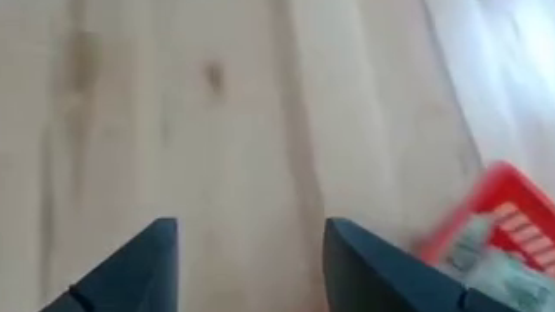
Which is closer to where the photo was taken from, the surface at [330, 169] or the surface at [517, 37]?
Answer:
the surface at [330, 169]
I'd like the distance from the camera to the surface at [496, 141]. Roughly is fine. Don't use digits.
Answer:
three hundred thirty-seven millimetres
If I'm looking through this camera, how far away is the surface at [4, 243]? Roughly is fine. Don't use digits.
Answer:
two hundred twenty-two millimetres
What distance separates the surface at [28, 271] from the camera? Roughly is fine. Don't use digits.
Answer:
two hundred twenty-one millimetres
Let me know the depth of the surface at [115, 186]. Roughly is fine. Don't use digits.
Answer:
two hundred forty-eight millimetres
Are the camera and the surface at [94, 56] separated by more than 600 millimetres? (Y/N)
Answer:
N
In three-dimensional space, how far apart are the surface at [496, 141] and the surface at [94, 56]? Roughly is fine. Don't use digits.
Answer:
two hundred twenty-eight millimetres
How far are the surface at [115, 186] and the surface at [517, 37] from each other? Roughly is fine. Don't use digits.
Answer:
two hundred seventy-five millimetres
